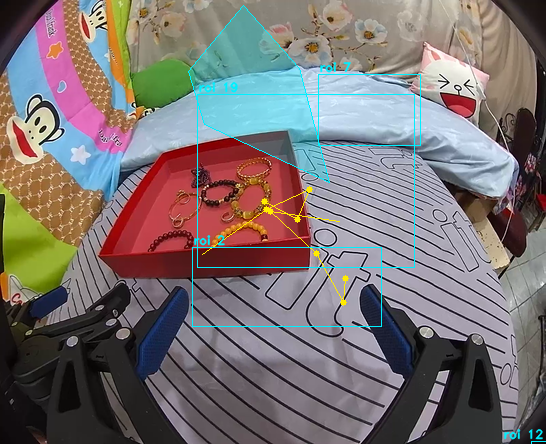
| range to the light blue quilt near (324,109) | 43 cm |
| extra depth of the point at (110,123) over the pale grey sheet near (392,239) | 25 cm |
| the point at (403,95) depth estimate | 60 cm |
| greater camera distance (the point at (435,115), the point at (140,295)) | The point at (435,115) |
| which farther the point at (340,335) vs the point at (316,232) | The point at (316,232) |
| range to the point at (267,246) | 17 cm |
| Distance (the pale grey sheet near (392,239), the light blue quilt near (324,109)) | 37 cm |
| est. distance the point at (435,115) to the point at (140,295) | 86 cm |
